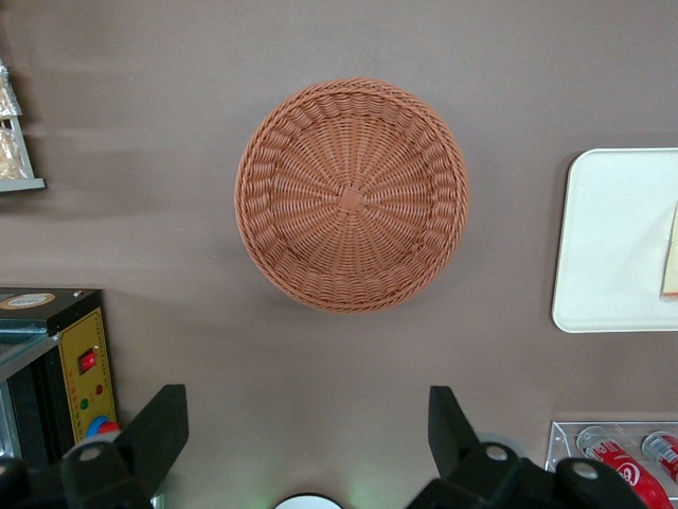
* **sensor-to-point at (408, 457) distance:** 67 cm
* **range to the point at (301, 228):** 56 cm
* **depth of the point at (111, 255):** 59 cm
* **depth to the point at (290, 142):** 53 cm
